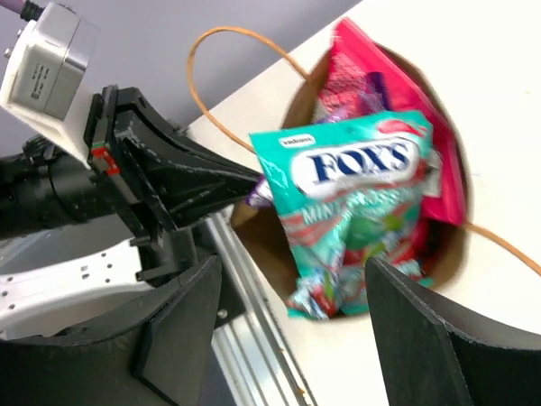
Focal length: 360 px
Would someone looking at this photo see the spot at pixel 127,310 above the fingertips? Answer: No.
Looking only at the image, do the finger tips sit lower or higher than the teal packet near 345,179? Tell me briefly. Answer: The finger tips are lower in the image.
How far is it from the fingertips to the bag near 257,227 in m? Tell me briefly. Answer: Estimated at 0.16 meters.
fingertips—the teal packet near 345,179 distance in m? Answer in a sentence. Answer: That's about 0.10 meters.
